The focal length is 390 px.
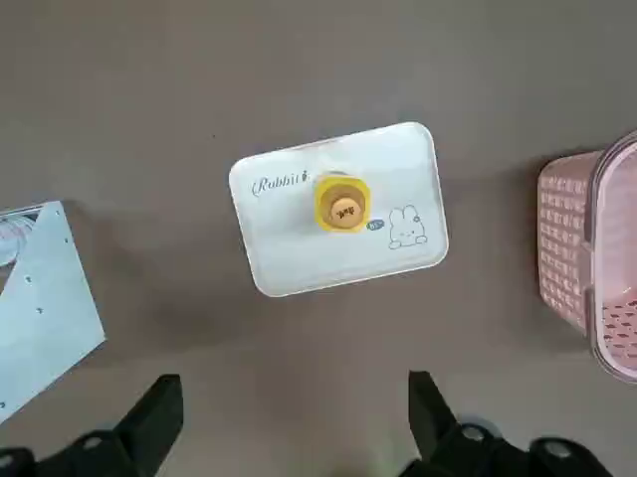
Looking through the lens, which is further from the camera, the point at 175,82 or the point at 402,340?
the point at 402,340

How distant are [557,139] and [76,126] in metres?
0.718

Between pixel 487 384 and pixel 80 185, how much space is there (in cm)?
73.1

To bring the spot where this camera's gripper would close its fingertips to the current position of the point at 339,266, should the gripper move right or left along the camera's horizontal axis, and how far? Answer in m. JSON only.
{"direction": "right", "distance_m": 0.040}

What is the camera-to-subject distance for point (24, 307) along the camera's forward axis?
19.35 inches

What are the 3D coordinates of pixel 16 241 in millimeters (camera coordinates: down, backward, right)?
(3, -545, -432)

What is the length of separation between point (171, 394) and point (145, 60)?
0.562m

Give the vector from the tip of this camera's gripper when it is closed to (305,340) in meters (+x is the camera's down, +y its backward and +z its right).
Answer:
(0.110, -0.478, -0.016)

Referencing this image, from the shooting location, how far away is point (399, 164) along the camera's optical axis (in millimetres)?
575

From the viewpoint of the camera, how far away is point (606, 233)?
579 mm

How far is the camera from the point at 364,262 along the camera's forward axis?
1.989 feet

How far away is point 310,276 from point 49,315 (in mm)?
372

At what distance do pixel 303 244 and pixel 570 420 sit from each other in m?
0.551

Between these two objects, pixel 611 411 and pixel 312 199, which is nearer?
pixel 312 199

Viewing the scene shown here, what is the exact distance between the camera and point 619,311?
1.905 ft

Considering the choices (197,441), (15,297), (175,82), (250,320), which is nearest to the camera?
(15,297)

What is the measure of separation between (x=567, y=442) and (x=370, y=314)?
53.7 centimetres

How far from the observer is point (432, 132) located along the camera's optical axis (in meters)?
0.567

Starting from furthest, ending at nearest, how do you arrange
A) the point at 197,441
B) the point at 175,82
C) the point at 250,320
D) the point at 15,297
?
the point at 197,441
the point at 250,320
the point at 175,82
the point at 15,297

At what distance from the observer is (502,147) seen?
1.869 feet

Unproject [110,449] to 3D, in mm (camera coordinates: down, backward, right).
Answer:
(52, -94, -51)

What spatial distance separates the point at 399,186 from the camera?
0.582 metres

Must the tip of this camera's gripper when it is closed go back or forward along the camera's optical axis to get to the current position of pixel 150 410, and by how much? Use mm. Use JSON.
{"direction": "back", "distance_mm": 41}

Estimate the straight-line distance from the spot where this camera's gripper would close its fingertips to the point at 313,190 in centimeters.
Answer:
44.9

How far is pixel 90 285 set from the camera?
621 millimetres

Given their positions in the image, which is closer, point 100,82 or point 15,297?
point 15,297

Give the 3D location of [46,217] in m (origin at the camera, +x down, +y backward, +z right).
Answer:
(-0.034, -0.558, -0.399)
